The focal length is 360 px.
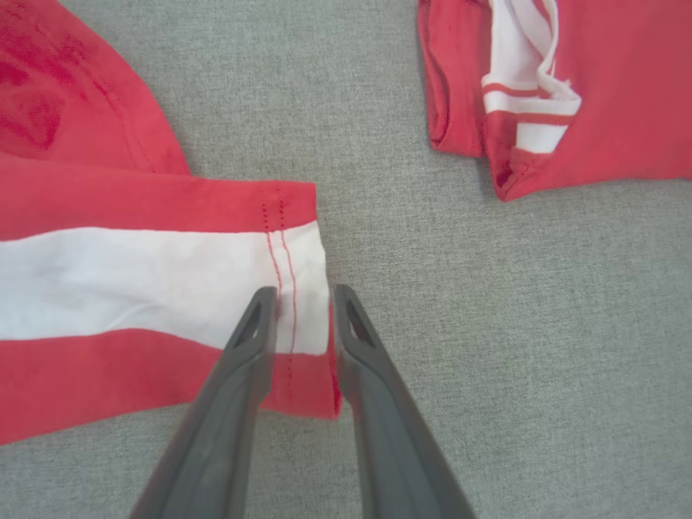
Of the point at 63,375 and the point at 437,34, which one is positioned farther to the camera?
the point at 437,34

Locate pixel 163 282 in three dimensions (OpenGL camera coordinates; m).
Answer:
(-0.060, -0.007, -0.111)

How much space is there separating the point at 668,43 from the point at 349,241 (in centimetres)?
16.8

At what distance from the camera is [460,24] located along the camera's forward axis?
0.175m

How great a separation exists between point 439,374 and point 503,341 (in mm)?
31

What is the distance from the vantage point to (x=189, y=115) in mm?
155

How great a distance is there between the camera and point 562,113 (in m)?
0.128

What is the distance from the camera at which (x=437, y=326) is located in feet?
0.485

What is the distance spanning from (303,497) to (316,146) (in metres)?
0.143

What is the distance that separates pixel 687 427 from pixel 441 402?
0.110 metres

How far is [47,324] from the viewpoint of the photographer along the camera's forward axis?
11.3 centimetres

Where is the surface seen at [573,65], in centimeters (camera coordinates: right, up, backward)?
(9.5, 8.1, -15.8)

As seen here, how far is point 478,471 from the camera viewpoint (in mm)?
136

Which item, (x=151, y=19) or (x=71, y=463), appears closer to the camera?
(x=71, y=463)

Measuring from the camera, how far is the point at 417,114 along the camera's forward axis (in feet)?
0.560

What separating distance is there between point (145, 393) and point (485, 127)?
6.87 inches

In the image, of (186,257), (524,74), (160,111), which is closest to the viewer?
(186,257)

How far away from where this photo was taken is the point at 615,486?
142 mm

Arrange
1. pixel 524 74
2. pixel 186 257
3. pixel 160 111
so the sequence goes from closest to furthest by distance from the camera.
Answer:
1. pixel 186 257
2. pixel 160 111
3. pixel 524 74

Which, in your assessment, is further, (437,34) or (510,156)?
(437,34)

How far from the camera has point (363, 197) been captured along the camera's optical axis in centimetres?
15.6

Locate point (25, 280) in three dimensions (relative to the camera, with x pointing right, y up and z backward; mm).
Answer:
(-110, -7, -110)

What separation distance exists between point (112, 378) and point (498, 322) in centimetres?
15.5
